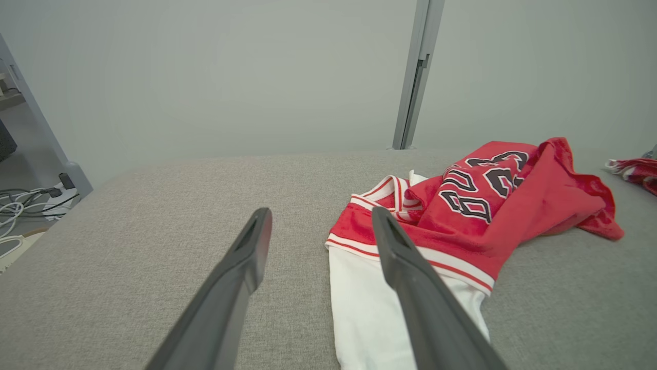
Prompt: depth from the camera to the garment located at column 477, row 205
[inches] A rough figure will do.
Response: 10 inches.

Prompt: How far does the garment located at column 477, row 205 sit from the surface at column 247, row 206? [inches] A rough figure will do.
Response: 10 inches.

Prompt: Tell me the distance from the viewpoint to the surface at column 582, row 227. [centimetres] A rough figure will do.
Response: 28 centimetres.

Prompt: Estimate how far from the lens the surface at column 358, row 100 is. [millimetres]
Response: 703 millimetres.

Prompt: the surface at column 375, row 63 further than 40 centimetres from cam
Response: Yep.

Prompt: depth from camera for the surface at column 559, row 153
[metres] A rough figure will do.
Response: 0.32 metres.

